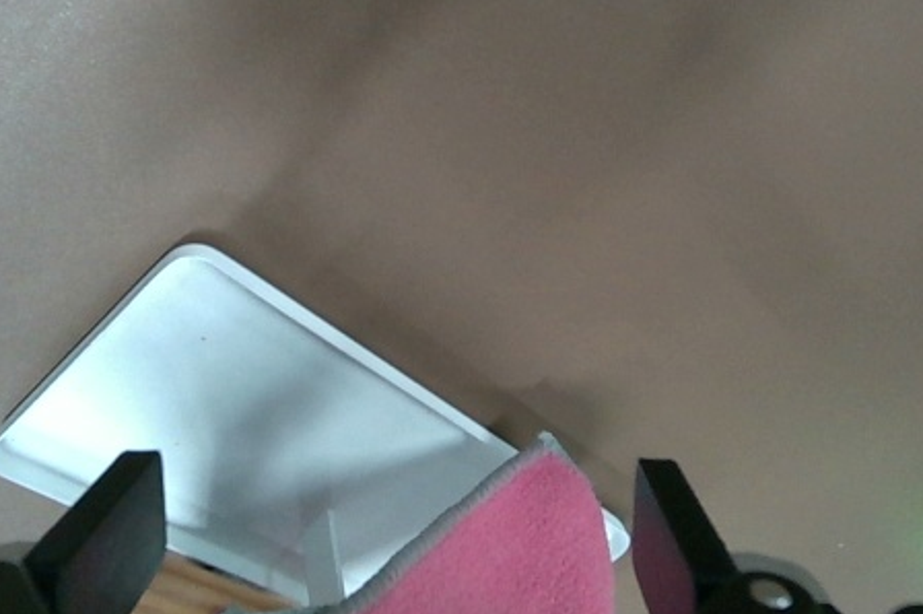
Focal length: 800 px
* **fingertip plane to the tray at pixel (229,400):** 10.5 centimetres
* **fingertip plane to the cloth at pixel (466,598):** 5.2 centimetres
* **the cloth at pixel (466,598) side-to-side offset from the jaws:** right: 1.4 centimetres
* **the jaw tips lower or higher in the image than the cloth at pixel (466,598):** higher
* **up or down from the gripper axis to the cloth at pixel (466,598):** down
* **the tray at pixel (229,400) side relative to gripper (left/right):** left
